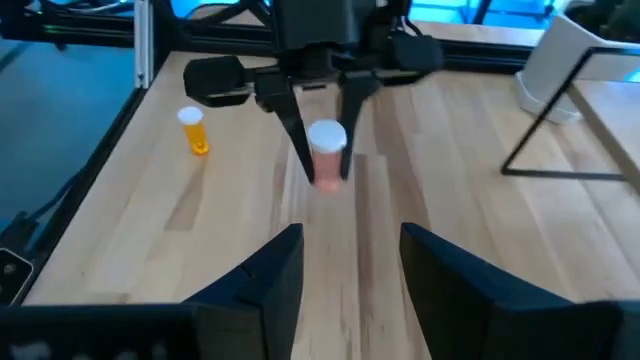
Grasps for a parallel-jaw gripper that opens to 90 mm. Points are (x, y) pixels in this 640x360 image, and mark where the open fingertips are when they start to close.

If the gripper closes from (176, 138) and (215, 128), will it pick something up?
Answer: Yes

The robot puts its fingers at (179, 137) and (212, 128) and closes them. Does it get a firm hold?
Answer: Yes

